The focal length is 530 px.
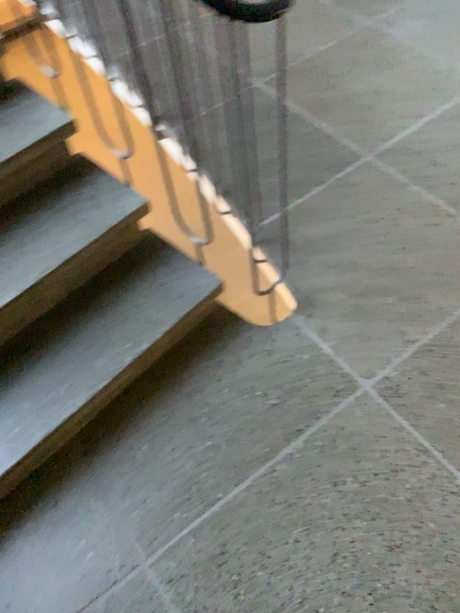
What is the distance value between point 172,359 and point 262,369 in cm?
27

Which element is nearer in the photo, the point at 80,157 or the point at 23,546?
the point at 23,546

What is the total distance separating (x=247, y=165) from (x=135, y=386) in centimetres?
90

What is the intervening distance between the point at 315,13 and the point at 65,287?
2.01 m

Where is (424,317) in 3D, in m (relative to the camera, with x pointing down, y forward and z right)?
(0.03, 1.58, 0.58)

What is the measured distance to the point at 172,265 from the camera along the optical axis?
1.64m

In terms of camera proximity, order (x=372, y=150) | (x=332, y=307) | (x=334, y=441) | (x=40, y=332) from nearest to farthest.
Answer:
(x=334, y=441) < (x=40, y=332) < (x=332, y=307) < (x=372, y=150)

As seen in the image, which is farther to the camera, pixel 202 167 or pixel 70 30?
pixel 70 30

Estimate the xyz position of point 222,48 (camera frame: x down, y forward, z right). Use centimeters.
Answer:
(-127, 260, -4)

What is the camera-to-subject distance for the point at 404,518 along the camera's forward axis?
1275mm

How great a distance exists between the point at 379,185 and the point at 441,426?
36.5 inches

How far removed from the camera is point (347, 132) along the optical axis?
2.12 m

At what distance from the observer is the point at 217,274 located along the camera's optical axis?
5.30ft

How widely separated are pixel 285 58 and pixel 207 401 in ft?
5.76

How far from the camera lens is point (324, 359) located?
5.05 ft

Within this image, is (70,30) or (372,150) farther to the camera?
(70,30)

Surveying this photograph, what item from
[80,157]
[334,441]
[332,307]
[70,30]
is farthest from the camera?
[70,30]

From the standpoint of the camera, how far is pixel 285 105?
88.9 inches

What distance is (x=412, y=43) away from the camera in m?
2.42

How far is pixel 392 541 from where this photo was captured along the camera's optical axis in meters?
1.25

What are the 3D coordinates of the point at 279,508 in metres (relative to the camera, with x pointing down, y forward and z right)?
(0.50, 1.32, 0.12)

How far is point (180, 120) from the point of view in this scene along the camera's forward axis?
7.37ft

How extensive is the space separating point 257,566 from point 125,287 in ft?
2.75
